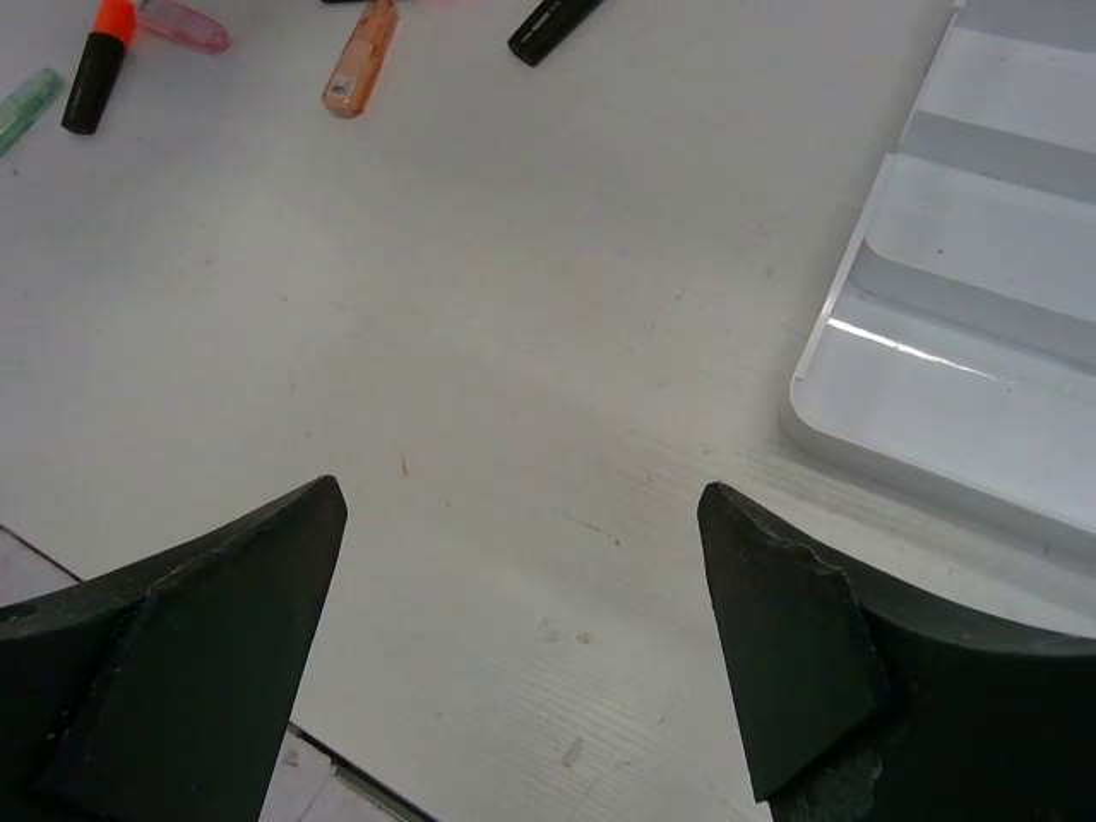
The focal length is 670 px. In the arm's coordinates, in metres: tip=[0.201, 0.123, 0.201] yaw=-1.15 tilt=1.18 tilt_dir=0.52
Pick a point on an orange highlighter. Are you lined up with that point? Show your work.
Orange highlighter: at (351, 81)
Going straight down, the gripper lands at: (623, 560)
Error right in the picture ≈ -0.162 m
Error up in the picture ≈ 0.296 m
Picture right, in the arm's axes = (cos(yaw), sin(yaw)) = (cos(-1.15), sin(-1.15)) = (0.408, -0.913)
Picture up, in the arm's axes = (-sin(yaw), cos(yaw)) = (0.913, 0.408)
Move = error right × picture right + error up × picture up = -0.162 × (0.408, -0.913) + 0.296 × (0.913, 0.408) = (0.204, 0.269) m
New position = tip + move = (0.201, 0.123) + (0.204, 0.269) = (0.405, 0.392) m
Length of the move = √(0.204² + 0.269²) = 0.338 m
Lined up (within 0.02 m)? 0.338 ≥ 0.02, so no
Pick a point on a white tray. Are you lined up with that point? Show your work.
White tray: at (946, 381)
Going straight down, the gripper lands at: (623, 560)
Error right in the picture ≈ 0.154 m
Error up in the picture ≈ 0.080 m
Picture right, in the arm's axes = (cos(yaw), sin(yaw)) = (cos(-1.15), sin(-1.15)) = (0.408, -0.913)
Picture up, in the arm's axes = (-sin(yaw), cos(yaw)) = (0.913, 0.408)
Move = error right × picture right + error up × picture up = 0.154 × (0.408, -0.913) + 0.080 × (0.913, 0.408) = (0.136, -0.108) m
New position = tip + move = (0.201, 0.123) + (0.136, -0.108) = (0.337, 0.015) m
Length of the move = √(0.136² + (-0.108)²) = 0.174 m
Lined up (within 0.02 m)? 0.174 ≥ 0.02, so no
